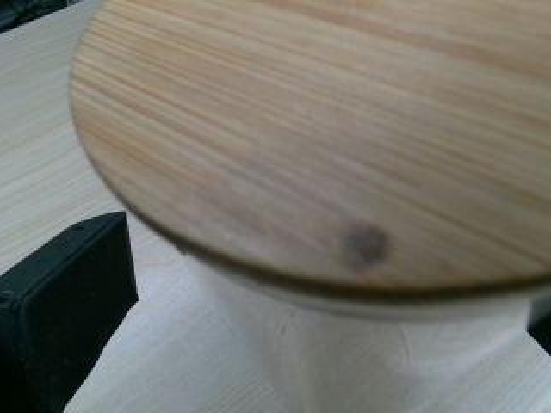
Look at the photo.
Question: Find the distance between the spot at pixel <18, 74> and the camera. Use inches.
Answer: ~13.5 inches.

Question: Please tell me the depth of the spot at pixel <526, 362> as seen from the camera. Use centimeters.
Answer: ~15.7 centimeters.

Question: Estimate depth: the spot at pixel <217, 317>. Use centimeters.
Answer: ~18.5 centimeters.

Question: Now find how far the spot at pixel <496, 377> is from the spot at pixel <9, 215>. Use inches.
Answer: ~11.3 inches.

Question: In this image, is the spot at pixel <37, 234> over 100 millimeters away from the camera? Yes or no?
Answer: Yes.

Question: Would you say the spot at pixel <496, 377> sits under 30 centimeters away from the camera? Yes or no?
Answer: Yes.

